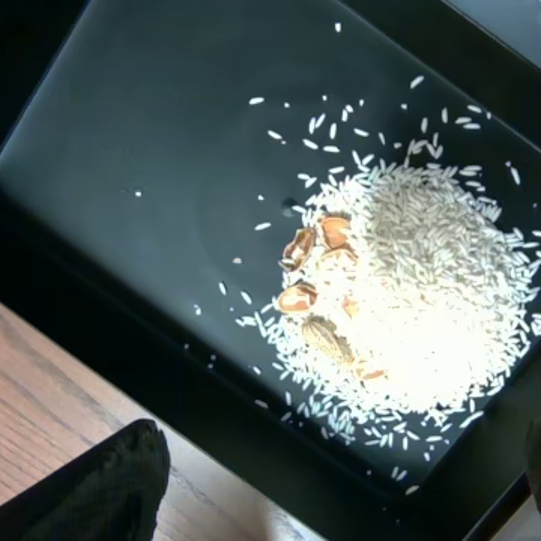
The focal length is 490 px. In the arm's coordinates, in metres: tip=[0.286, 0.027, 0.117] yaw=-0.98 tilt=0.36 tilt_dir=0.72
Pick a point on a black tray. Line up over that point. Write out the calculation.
Black tray: at (26, 209)
Where the gripper would land: (353, 321)
Offset right in the picture: about -0.153 m
Offset up in the picture: about 0.048 m
Picture right, in the arm's axes = (cos(yaw), sin(yaw)) = (cos(-0.98), sin(-0.98)) = (0.557, -0.830)
Picture up, in the arm's axes = (-sin(yaw), cos(yaw)) = (0.830, 0.557)
Move = offset right * picture right + offset up * picture up = -0.153 * (0.557, -0.830) + 0.048 * (0.830, 0.557) = (-0.045, 0.154) m
Goal = tip + move = (0.286, 0.027) + (-0.045, 0.154) = (0.241, 0.181) m
Length of the move = sqrt((-0.045)^2 + 0.154^2) = 0.160 m
Lined up to begin with (within 0.02 m)? 0.160 >= 0.02, so no
